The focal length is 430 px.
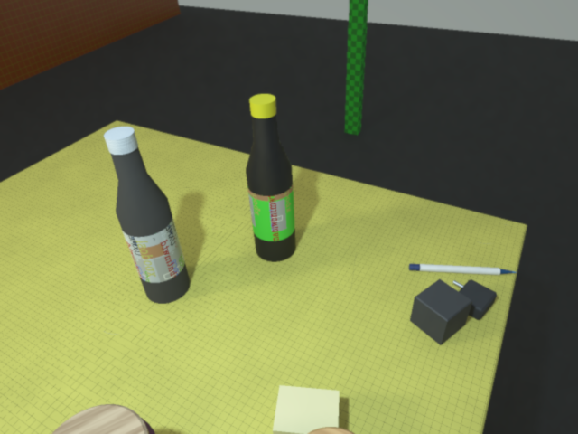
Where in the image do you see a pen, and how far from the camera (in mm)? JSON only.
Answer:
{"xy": [459, 269], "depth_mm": 577}

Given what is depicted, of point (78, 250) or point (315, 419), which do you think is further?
point (78, 250)

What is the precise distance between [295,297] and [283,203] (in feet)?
0.41

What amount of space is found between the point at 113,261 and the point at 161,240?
0.17 metres

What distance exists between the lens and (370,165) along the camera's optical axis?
2361 mm

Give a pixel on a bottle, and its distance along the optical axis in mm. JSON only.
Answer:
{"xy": [146, 221], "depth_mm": 484}

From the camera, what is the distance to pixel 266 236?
1.931ft

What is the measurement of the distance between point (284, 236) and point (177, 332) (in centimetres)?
18.4

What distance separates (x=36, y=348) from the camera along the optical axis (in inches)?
20.42

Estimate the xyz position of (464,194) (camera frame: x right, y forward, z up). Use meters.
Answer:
(0.859, 2.110, 0.108)

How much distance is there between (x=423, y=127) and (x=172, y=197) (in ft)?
7.37

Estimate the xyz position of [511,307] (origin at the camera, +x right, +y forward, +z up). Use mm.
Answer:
(803, 1557, -327)

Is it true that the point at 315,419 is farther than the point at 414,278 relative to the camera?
No

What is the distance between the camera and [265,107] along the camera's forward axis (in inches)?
19.25

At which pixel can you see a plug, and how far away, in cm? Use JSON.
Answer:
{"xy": [478, 297], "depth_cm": 52.3}

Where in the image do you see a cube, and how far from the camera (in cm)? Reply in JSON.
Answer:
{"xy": [440, 311], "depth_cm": 47.7}

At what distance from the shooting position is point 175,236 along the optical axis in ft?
1.74

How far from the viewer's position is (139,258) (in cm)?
51.7

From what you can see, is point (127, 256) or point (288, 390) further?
point (127, 256)

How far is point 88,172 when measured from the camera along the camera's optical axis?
0.84 metres

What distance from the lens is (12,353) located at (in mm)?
515
